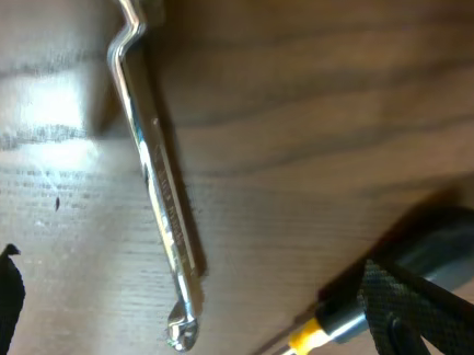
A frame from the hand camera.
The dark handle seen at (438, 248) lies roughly 9 centimeters from the fingertips.
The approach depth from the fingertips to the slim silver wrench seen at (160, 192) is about 3 centimeters.
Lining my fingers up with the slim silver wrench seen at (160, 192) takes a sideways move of 1 centimeter left.
